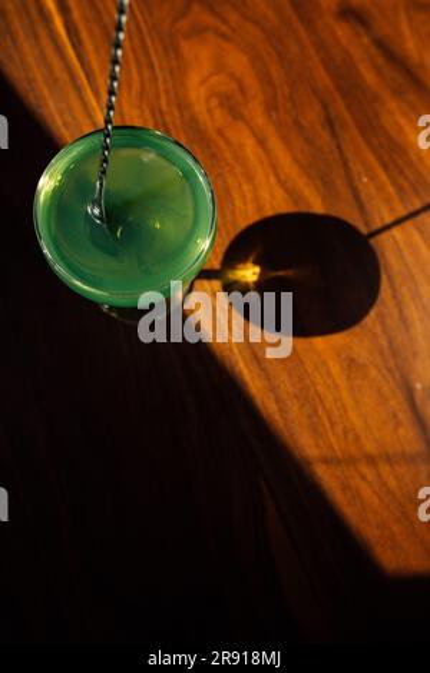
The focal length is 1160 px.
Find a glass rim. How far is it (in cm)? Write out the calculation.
Location: (126, 294)
Edge pixels: (69, 285), (197, 159)
Size in the image = √((197 - 69)² + (285 - 159)²) = 180 px
Physical size ≈ 9.2 cm
Distance from the camera = focal length · physical size / size in the image = 1160 · 9.2 / 180 = 59.3 cm
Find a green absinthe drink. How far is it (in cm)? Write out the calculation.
Location: (134, 216)
Edge pixels: (37, 235), (212, 198)
Size in the image = √((212 - 37)² + (235 - 198)²) = 179 px
Physical size ≈ 9.4 cm
Distance from the camera = focal length · physical size / size in the image = 1160 · 9.4 / 179 = 60.9 cm
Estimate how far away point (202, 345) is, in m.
0.676
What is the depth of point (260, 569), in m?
0.660
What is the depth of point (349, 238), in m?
0.697
